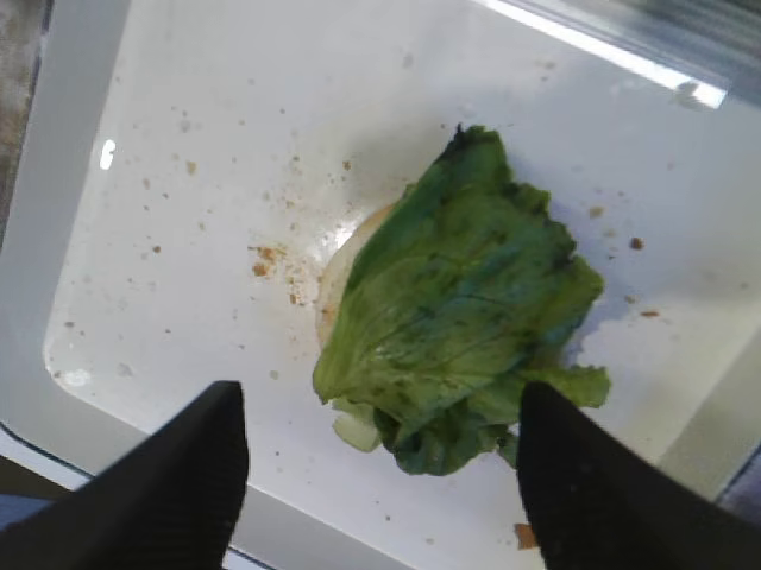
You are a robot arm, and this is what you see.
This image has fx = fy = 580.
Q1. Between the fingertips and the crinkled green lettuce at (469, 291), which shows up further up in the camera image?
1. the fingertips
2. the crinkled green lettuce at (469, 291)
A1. 2.

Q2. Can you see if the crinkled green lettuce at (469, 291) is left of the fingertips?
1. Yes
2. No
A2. 2.

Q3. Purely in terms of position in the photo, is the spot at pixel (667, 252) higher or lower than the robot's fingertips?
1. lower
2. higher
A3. 2.

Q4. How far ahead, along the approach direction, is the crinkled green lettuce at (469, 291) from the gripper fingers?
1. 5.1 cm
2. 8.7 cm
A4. 1.

